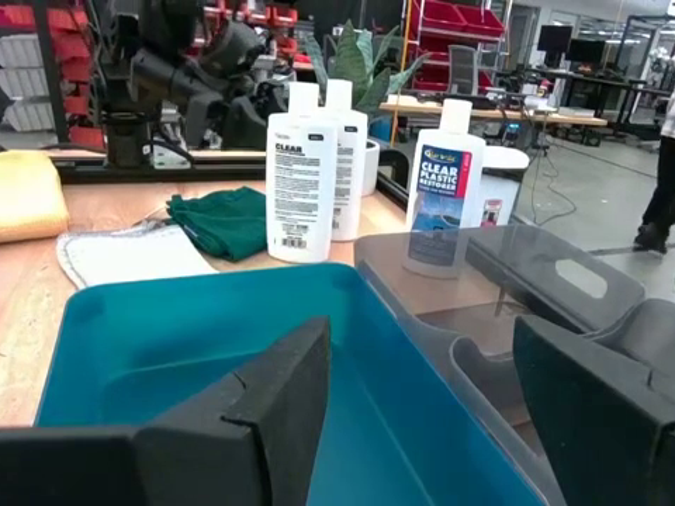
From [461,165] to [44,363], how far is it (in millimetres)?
369

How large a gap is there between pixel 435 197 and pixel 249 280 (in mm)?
214

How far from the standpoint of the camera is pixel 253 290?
329 millimetres

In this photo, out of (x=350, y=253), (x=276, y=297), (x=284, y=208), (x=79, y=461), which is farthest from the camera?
(x=350, y=253)

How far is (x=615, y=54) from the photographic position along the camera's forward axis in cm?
483.9

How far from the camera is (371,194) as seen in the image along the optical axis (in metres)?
0.719

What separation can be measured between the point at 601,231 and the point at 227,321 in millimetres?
3382

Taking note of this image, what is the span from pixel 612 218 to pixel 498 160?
1795 millimetres

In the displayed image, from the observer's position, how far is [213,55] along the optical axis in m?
0.495

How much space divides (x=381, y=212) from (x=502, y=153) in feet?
6.034

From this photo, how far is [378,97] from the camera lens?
65.3 cm

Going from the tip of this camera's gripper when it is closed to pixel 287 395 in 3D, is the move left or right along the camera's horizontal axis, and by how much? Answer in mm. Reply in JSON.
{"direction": "left", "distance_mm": 28}

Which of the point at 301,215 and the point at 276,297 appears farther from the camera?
the point at 301,215

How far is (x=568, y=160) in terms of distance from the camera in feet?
16.229

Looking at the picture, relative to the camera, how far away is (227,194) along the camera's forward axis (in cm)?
59.2

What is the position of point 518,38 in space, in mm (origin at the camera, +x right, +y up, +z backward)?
(2142, 2545, -5201)

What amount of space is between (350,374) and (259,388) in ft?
0.888

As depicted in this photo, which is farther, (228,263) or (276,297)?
(228,263)

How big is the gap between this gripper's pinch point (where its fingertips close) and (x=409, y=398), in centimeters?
16.1

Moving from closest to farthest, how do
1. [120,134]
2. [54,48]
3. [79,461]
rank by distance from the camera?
[79,461] → [120,134] → [54,48]

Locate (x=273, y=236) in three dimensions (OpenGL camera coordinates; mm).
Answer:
(-65, 17, -477)

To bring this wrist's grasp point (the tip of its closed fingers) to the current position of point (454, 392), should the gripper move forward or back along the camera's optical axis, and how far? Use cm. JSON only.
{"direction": "forward", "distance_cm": 11.0}

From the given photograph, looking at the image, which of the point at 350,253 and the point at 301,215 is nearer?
the point at 301,215

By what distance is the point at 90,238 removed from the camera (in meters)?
0.469

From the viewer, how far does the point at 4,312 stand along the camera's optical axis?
1.228 feet

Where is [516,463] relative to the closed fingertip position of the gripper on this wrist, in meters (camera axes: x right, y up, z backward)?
(0.053, -0.068, -0.074)

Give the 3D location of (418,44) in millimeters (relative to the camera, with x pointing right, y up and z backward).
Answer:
(875, 2249, -4835)
